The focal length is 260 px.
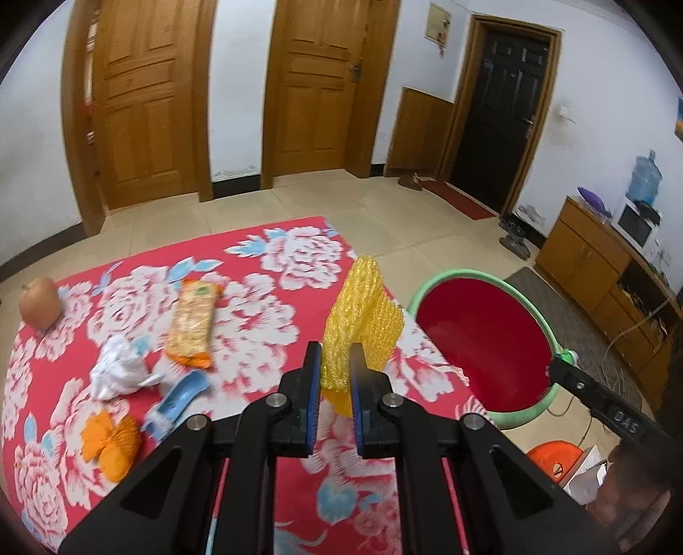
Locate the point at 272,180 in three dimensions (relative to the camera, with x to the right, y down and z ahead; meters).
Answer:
(-0.478, -0.748, 1.781)

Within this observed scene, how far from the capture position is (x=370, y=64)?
156.6 cm

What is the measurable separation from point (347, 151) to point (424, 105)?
0.87 meters

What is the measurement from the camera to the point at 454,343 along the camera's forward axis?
1.529 ft

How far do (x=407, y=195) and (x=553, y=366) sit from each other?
209.6 cm

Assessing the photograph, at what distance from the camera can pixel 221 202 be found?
5.188ft

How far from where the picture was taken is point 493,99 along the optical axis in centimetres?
176.2

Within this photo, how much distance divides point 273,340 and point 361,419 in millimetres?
181

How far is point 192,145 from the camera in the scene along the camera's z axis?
140.8 centimetres

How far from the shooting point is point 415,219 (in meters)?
1.72

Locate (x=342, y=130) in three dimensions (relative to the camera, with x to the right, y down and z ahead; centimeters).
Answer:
(3.8, -134.1, 204.1)

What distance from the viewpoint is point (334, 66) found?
1554 mm

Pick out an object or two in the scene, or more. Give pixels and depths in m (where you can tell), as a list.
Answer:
- apple [39, 302]
- snack packet [192, 322]: 0.214 m
- tablecloth [265, 308]: 0.268 m
- bin [483, 342]: 0.427 m

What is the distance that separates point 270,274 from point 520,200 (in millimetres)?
2403

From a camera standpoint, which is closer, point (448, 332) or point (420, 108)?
point (448, 332)

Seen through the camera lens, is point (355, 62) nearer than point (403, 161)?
Yes

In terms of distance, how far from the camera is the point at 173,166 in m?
1.45

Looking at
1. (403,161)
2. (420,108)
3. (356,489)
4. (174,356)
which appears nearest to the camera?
(356,489)
